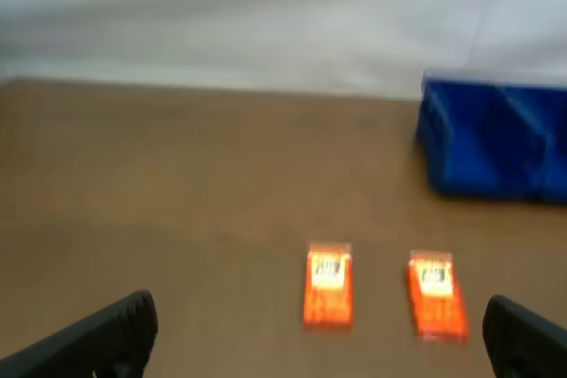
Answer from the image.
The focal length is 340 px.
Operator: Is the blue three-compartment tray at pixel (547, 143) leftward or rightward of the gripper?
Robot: Looks like right.
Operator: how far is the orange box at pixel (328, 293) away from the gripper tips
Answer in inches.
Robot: Estimated at 7.0 inches.
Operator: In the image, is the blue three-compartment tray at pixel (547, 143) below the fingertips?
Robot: No.
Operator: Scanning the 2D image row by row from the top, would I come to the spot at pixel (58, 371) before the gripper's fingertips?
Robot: No.
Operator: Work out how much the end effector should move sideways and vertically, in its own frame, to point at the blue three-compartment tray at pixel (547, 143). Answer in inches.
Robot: It's 8.4 inches right and 1.3 inches down.
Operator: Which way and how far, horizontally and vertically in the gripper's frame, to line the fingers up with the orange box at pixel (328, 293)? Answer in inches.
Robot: It's 0.1 inches right and 4.7 inches down.
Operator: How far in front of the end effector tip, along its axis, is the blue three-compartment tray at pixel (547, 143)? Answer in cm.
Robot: Looks like 26.1 centimetres.
